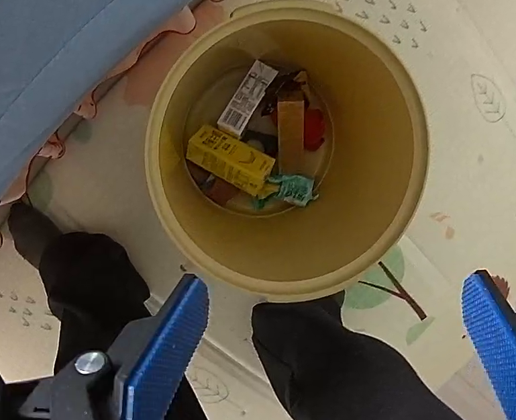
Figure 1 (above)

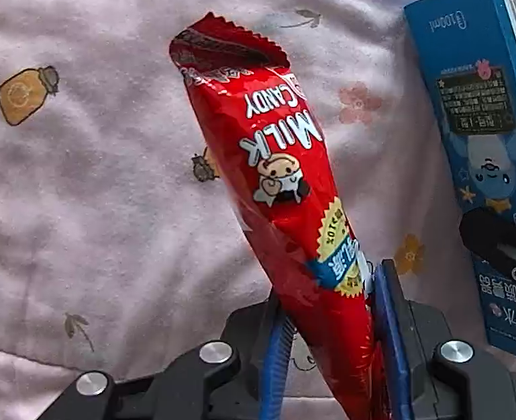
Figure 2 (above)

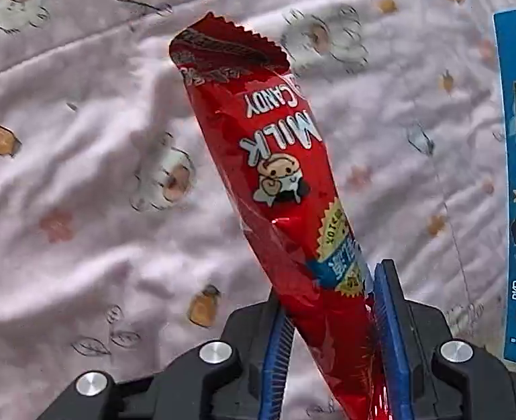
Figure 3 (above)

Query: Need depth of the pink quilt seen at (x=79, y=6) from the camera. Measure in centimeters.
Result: Approximately 19.2 centimetres.
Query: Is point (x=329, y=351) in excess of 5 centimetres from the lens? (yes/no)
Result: Yes.
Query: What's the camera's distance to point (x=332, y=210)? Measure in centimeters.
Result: Approximately 8.8 centimetres.
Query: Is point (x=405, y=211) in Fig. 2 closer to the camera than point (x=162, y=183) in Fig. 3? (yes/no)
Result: Yes.
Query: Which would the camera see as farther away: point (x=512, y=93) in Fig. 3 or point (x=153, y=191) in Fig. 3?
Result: Point (x=153, y=191) in Fig. 3.
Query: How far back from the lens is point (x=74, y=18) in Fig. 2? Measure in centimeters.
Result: Approximately 11.9 centimetres.
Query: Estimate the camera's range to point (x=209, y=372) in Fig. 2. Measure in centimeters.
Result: Approximately 7.9 centimetres.
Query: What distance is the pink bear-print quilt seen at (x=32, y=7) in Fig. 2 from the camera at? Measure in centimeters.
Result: Approximately 11.4 centimetres.
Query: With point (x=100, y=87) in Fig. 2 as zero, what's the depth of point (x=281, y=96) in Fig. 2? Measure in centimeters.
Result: Approximately -4.3 centimetres.
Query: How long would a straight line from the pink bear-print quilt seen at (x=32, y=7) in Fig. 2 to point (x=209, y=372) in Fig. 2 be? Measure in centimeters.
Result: Approximately 12.5 centimetres.
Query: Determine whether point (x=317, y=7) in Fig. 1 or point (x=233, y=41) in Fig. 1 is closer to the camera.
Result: Point (x=317, y=7) in Fig. 1.
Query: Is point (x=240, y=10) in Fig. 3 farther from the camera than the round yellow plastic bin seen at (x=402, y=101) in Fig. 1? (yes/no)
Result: No.
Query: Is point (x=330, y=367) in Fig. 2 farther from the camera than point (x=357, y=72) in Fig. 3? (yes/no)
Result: No.
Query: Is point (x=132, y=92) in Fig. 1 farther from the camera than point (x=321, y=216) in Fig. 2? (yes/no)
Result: Yes.
